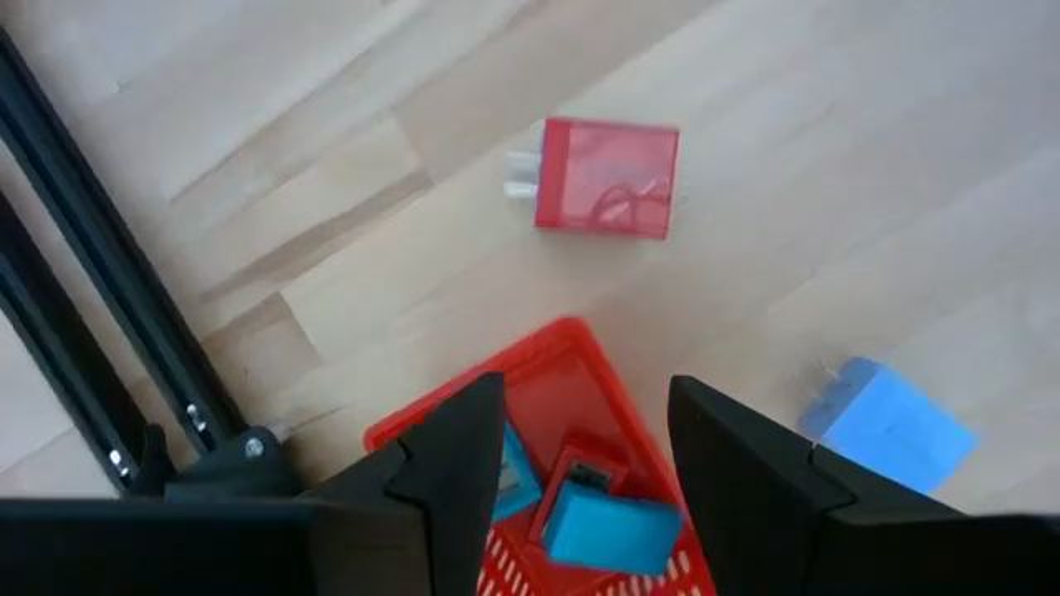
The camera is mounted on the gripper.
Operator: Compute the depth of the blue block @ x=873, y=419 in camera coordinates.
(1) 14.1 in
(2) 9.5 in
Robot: 2
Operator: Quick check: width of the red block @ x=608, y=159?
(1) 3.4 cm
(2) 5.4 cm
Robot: 2
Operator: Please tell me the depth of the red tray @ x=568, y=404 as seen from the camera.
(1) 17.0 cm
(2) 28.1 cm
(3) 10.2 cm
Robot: 2
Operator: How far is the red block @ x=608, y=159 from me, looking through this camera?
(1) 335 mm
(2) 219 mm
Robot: 2
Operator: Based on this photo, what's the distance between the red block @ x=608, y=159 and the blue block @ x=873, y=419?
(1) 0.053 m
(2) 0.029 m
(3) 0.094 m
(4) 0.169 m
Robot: 4
